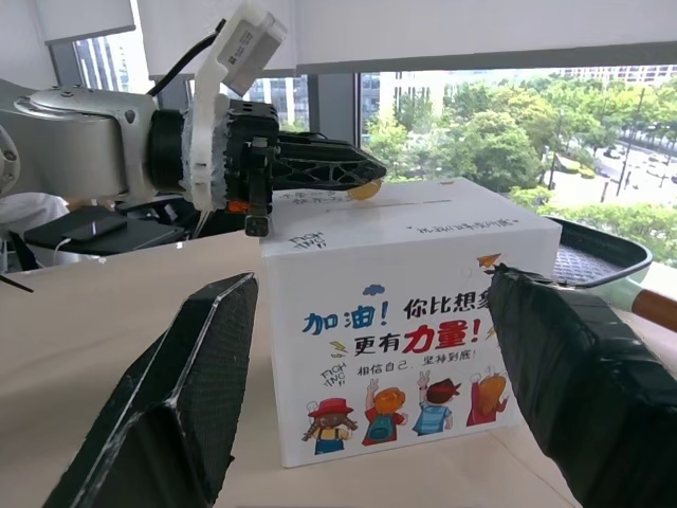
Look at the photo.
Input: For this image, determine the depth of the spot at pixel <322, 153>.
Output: 25 centimeters.
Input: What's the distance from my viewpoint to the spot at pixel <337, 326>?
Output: 22 centimeters.
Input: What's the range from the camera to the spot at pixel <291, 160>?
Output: 24 centimeters.
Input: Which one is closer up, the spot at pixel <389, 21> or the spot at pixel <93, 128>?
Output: The spot at pixel <93, 128>.
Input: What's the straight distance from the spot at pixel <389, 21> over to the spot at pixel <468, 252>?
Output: 66 centimeters.
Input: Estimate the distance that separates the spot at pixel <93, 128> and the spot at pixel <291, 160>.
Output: 10 centimeters.
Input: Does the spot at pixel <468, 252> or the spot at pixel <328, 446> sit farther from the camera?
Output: The spot at pixel <328, 446>.
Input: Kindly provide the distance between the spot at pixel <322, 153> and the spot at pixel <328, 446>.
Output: 18 centimeters.
